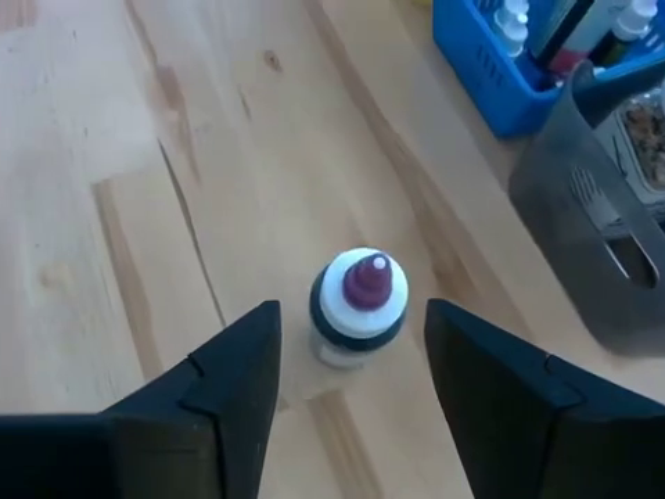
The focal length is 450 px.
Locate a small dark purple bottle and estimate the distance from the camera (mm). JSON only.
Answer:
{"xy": [356, 308], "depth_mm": 138}

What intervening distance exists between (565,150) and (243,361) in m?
0.19

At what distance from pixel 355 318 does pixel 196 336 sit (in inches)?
4.66

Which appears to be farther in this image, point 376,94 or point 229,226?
point 376,94

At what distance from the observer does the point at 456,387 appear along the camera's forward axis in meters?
0.09

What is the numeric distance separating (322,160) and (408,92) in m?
0.07

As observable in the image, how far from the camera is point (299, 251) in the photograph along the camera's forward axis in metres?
0.24

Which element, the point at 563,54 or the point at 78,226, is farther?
the point at 563,54

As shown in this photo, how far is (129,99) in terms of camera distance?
0.891 ft

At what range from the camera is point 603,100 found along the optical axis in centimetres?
23.1

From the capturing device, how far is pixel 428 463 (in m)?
0.21

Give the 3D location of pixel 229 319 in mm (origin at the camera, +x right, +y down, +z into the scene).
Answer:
(-53, 36, 231)

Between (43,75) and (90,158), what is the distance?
7.1 centimetres

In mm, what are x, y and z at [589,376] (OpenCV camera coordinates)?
(39, 19, 69)

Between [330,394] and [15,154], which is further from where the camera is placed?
[15,154]

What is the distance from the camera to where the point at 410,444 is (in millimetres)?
216

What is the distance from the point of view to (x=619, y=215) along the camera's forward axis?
7.31 inches

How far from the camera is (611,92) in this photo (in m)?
0.23
